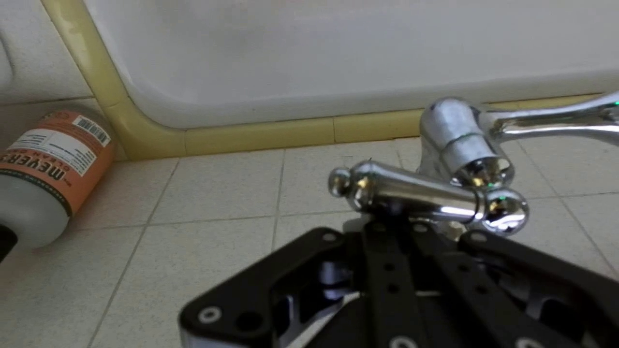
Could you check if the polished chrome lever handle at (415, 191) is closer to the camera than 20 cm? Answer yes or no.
Yes
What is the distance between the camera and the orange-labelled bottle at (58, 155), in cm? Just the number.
27.8
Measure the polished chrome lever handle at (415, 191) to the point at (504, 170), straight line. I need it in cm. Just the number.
5.1
